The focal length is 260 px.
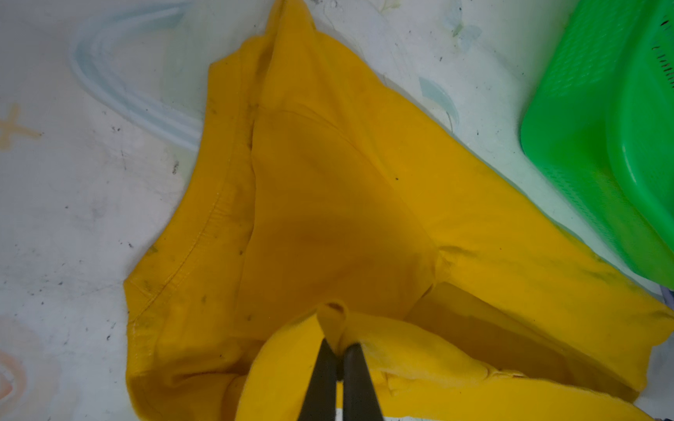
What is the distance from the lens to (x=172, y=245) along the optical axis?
0.559 feet

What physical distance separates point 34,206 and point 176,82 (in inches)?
4.00

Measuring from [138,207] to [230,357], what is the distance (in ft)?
0.365

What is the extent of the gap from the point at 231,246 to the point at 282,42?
13.0 centimetres

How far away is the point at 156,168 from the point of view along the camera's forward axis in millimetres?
166

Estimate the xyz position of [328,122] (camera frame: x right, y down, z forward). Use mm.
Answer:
(-6, -60, 188)

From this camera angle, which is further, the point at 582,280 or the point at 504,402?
the point at 582,280

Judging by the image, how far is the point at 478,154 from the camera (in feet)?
0.819

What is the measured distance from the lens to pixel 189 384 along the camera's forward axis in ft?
0.588

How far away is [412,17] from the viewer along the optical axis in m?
0.213

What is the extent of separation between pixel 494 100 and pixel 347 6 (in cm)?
16.2

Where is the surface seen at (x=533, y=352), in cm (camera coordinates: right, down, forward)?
(21.7, 14.6, 29.0)

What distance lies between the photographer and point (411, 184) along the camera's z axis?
0.220 m

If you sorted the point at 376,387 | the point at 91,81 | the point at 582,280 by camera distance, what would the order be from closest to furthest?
the point at 91,81
the point at 376,387
the point at 582,280

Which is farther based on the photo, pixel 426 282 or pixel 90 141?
pixel 426 282

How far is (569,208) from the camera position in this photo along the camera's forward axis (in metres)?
0.302

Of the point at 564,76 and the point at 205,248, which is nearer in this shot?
the point at 205,248

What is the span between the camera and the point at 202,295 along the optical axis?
178 mm

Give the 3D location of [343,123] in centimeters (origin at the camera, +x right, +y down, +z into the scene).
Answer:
(0.5, -6.0, 19.1)

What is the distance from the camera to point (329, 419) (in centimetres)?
6.2

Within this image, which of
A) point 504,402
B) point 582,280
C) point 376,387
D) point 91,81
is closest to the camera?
point 91,81

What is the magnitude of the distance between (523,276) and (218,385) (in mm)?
298

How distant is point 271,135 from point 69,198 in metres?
0.120
